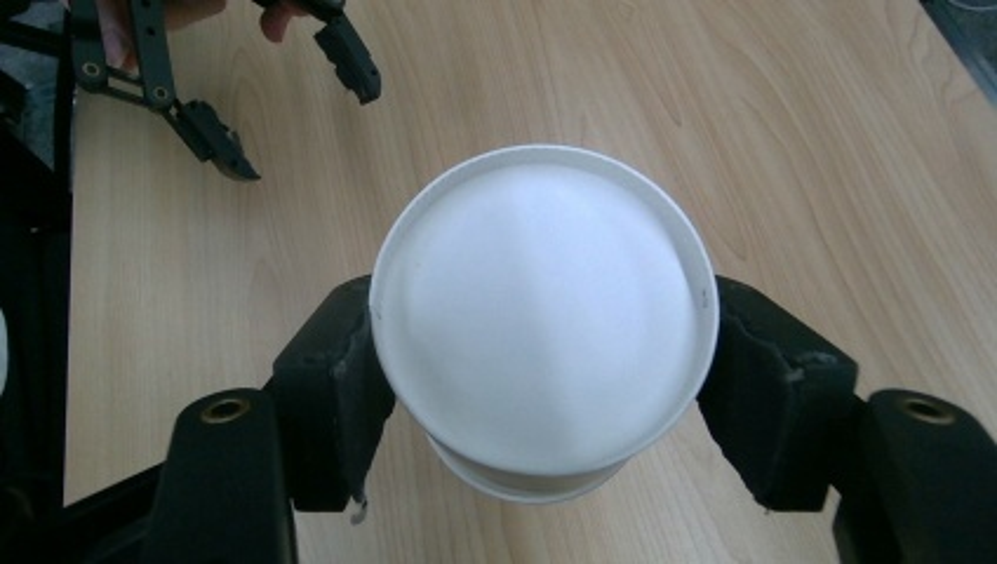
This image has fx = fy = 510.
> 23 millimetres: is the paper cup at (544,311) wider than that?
yes
